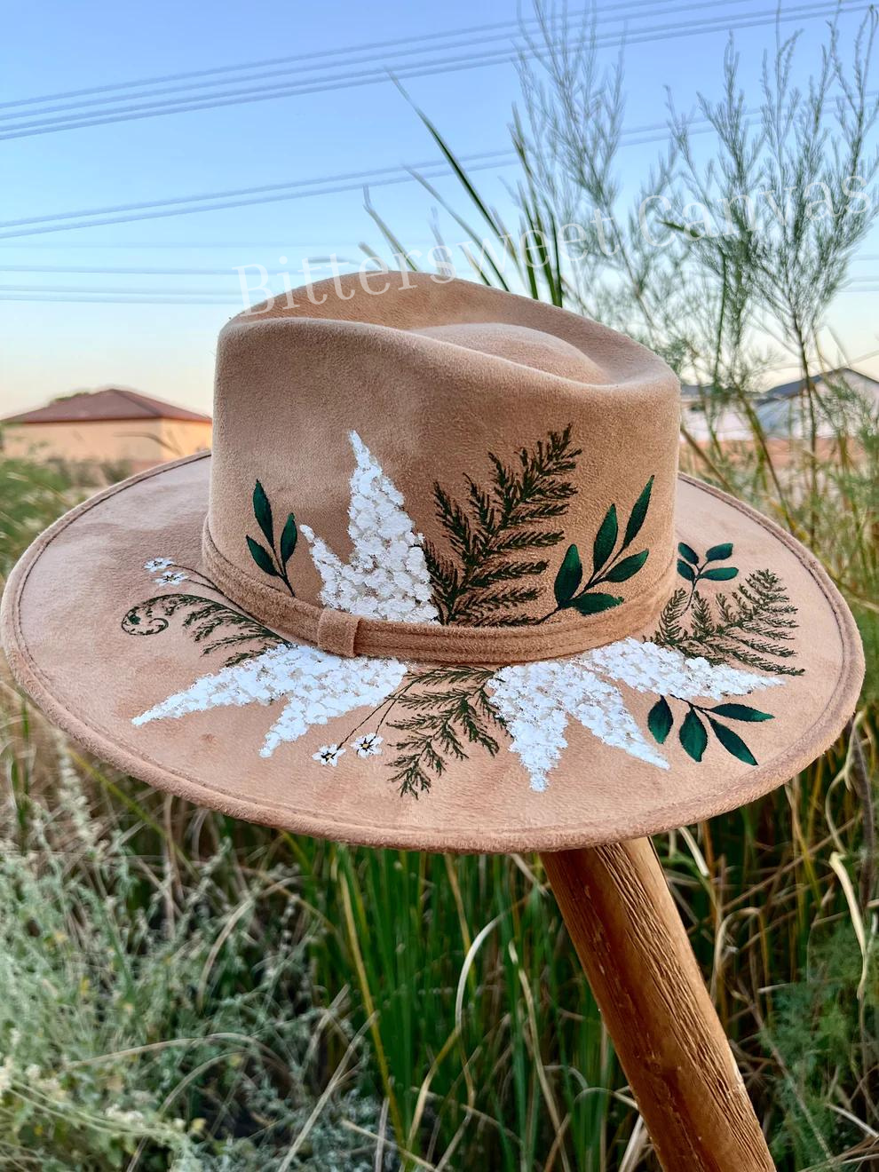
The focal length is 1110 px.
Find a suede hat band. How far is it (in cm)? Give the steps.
Location: (431, 634)
Edge pixels: (223, 592), (648, 623)
Apparent span = √((648 − 223)² + (623 − 592)²) = 426 px
True span ≈ 17.4 cm
Depth = focal length × true span / apparent span = 1110 × 17.4 / 426 = 45.3 cm
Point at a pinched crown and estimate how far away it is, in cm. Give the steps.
Location: (439, 473)
Edge pixels: (215, 442), (672, 505)
Apparent span = √((672 − 215)² + (505 − 442)²) = 461 px
True span ≈ 18.6 cm
Depth = focal length × true span / apparent span = 1110 × 18.6 / 461 = 44.8 cm
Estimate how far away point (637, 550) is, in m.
0.471
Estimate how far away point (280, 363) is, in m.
0.455
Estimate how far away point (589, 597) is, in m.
0.461
